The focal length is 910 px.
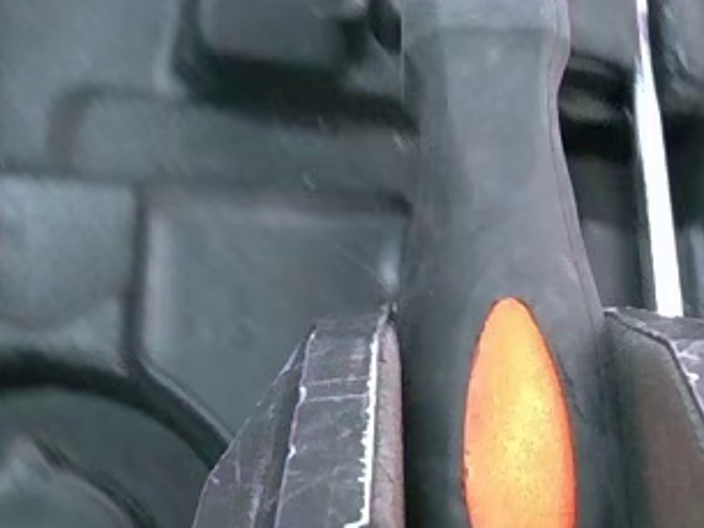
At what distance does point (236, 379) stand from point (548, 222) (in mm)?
41

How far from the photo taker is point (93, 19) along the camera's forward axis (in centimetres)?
13.3

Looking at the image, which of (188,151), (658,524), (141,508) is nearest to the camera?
(658,524)

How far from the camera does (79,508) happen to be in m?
0.102

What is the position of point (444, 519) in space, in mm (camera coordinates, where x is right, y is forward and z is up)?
(8, 80, -23)

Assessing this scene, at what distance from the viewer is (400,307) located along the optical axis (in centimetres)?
9.4

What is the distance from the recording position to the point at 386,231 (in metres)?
0.118

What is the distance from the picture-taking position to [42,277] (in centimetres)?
11.1

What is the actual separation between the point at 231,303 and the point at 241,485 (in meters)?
0.046

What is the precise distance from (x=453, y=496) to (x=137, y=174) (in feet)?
0.210

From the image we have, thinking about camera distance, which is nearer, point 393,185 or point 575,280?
point 575,280

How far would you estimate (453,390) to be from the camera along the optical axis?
84 millimetres

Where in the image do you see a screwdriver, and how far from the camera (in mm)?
(499, 314), 86 mm

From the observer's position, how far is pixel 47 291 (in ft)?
0.362

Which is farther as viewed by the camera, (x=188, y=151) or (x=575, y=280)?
(x=188, y=151)

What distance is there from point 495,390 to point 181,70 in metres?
0.073

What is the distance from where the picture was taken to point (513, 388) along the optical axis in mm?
83

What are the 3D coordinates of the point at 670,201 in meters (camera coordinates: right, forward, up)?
(0.048, 0.134, 0.009)
